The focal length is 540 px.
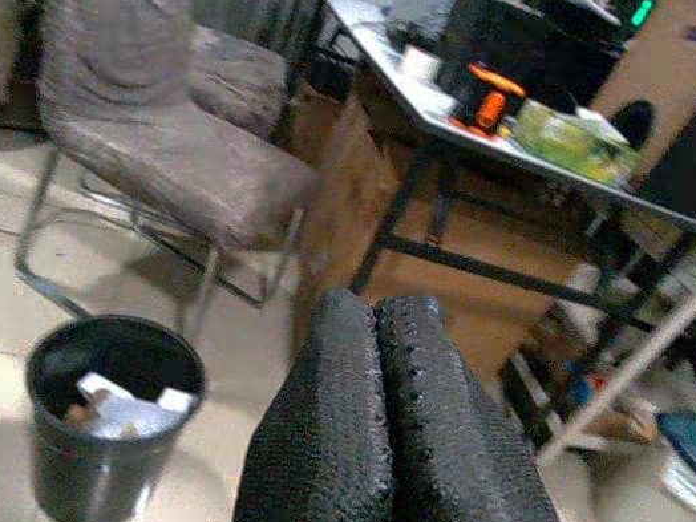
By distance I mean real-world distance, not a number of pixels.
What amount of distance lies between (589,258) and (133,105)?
0.94 metres

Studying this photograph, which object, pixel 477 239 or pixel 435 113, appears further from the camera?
pixel 477 239

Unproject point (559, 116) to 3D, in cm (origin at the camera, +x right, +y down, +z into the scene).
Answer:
(31.7, -21.6, 81.8)

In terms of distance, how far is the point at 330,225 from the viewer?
1266mm

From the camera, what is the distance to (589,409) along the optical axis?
1.15m

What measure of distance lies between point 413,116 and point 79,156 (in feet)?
1.87

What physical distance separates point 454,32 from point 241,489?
1111 millimetres

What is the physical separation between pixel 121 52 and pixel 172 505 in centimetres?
79.5

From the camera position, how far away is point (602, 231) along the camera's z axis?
1.07 m

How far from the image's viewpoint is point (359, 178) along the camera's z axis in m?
1.15

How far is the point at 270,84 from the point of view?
58.75 inches

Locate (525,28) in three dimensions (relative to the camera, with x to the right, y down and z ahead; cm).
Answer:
(31.2, -40.8, 96.0)

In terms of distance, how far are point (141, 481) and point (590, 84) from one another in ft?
3.46

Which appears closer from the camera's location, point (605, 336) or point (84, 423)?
point (84, 423)

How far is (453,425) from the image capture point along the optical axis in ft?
0.20

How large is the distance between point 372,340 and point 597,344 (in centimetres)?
111.7

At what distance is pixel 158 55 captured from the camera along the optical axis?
106.2 cm

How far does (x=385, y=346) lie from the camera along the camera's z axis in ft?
0.25

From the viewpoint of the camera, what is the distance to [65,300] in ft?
3.59

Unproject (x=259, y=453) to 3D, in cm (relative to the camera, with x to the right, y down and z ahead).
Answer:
(-1.0, 2.3, 6.2)

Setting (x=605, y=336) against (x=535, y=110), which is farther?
(x=605, y=336)
